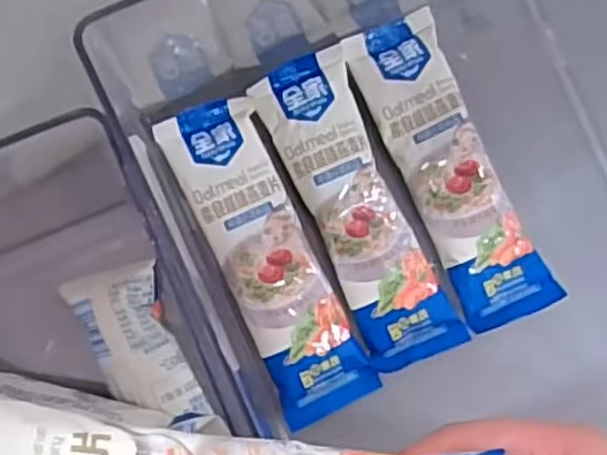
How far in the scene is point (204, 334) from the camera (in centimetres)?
38.0

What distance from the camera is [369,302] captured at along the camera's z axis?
391 millimetres

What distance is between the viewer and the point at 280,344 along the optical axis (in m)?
0.381

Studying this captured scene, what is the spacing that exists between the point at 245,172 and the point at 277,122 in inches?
1.27

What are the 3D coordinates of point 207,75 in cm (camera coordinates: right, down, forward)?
(-5.0, -7.9, 39.2)

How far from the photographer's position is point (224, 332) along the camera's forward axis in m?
0.384

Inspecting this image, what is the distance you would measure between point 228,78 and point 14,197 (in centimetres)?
13.1

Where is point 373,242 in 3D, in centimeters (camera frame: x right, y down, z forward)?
(3.6, 0.8, 39.0)

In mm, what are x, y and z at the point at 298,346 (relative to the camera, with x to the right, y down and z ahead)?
(-2, 61, 382)

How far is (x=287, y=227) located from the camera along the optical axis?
0.388 metres

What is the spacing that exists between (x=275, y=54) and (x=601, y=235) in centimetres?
21.4

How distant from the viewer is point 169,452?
17.3 centimetres

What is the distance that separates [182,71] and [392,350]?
18.2 centimetres

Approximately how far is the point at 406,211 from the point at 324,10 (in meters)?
0.114

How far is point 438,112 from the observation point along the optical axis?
40.0cm

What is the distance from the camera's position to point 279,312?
38.1 centimetres

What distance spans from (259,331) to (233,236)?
51 mm

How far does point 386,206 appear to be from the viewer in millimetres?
400
